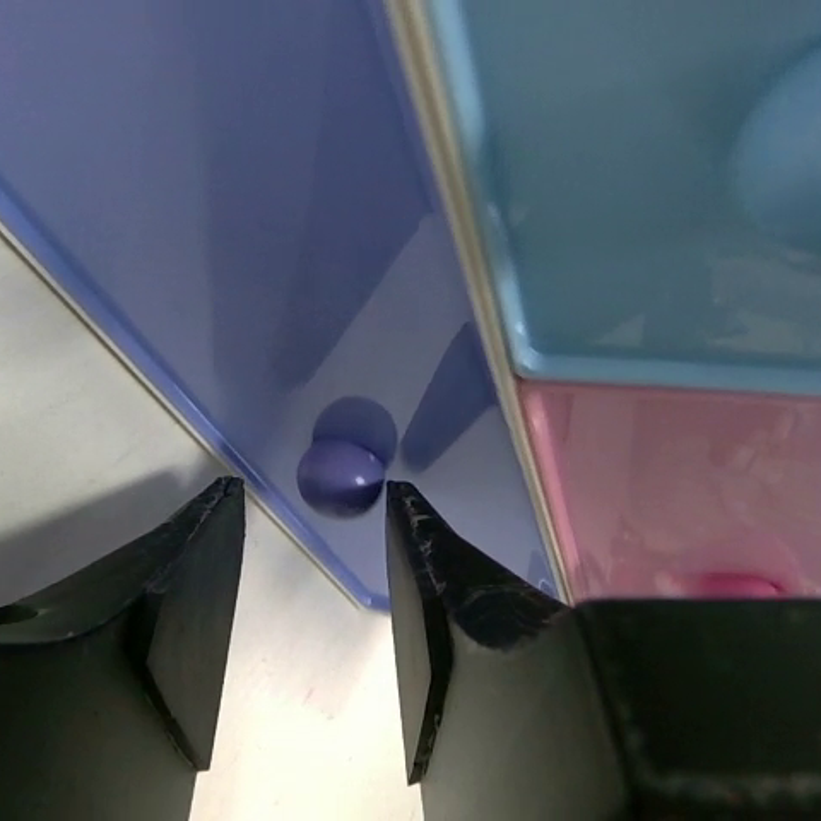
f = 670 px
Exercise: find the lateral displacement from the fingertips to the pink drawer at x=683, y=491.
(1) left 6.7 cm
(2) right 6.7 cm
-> 2
